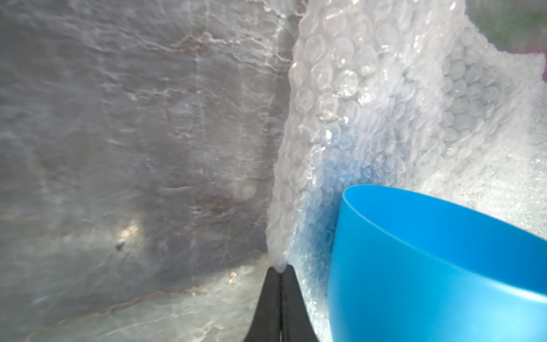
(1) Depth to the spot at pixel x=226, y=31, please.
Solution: approx. 7.5 cm
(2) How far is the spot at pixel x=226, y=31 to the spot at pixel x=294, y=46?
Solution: approx. 2.9 cm
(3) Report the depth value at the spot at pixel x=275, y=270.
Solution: approx. 8.3 cm
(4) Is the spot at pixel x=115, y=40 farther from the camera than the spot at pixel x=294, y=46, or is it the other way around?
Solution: the spot at pixel x=294, y=46
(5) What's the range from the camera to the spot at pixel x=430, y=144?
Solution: approx. 11.1 cm
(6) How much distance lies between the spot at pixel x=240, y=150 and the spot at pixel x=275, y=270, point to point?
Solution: approx. 5.1 cm
